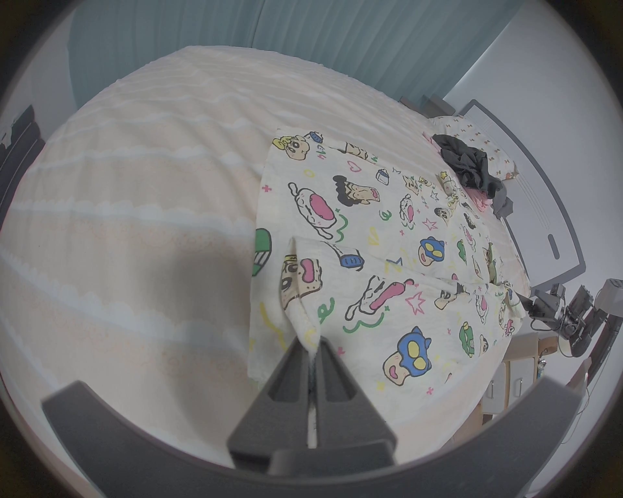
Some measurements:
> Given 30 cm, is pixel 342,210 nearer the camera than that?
yes
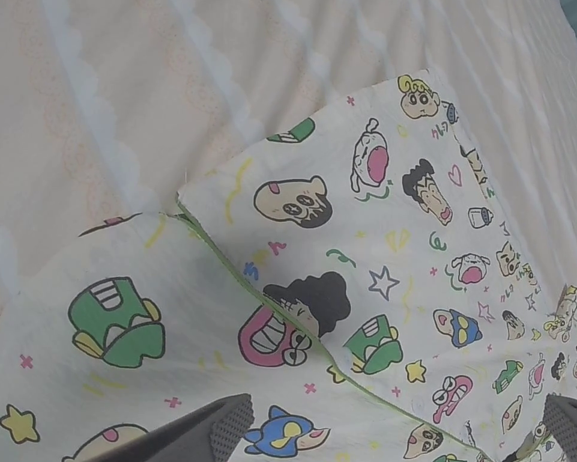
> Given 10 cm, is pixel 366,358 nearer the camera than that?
no
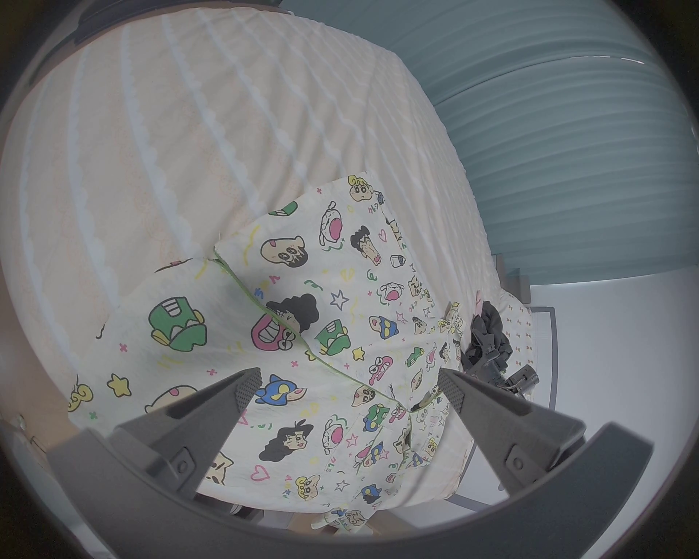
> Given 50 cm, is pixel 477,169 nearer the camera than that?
no
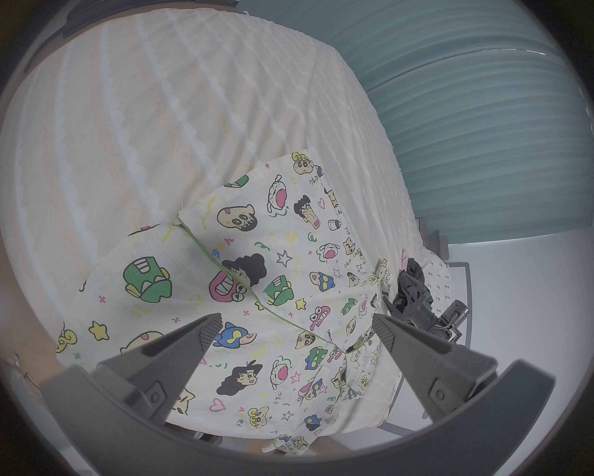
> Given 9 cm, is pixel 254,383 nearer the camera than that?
no
